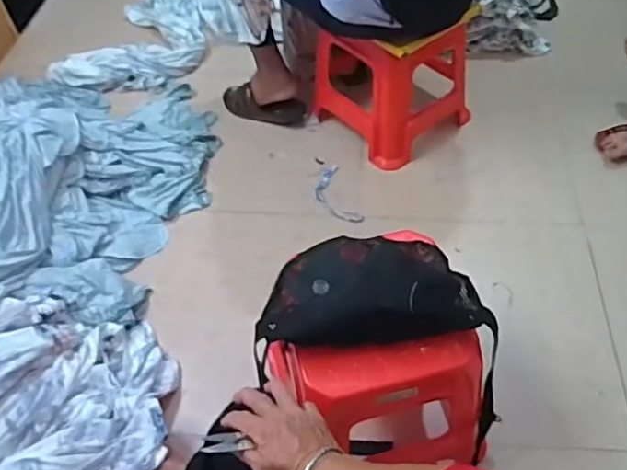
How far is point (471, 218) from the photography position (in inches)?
49.05

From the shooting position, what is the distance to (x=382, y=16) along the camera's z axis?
3.633 feet

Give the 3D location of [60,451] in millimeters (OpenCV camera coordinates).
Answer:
(-372, 323, 911)

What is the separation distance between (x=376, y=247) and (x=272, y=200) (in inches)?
25.10

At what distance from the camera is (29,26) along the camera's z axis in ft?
6.407

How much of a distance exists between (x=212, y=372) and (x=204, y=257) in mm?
255

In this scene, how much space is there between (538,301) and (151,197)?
859 millimetres

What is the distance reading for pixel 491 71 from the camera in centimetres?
174.8

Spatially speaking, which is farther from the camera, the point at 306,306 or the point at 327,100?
the point at 327,100

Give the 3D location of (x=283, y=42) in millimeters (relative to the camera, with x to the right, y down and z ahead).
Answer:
(-77, -518, 1612)

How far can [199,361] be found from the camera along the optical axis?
111.4 cm

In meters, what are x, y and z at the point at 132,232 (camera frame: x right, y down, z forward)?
(-0.383, -0.005, 1.308)

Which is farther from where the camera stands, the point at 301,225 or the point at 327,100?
the point at 327,100

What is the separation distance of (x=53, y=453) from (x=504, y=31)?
59.97 inches

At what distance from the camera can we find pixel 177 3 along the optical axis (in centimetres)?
190.3

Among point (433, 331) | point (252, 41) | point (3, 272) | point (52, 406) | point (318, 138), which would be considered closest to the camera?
point (433, 331)

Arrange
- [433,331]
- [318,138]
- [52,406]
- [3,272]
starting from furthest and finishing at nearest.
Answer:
[318,138] → [3,272] → [52,406] → [433,331]

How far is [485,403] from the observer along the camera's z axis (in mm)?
859

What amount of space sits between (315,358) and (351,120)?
79.0 centimetres

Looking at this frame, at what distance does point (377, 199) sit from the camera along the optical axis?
4.703 feet

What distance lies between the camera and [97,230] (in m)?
1.276

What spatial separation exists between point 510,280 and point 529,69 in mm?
869

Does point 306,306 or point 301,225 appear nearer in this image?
point 306,306
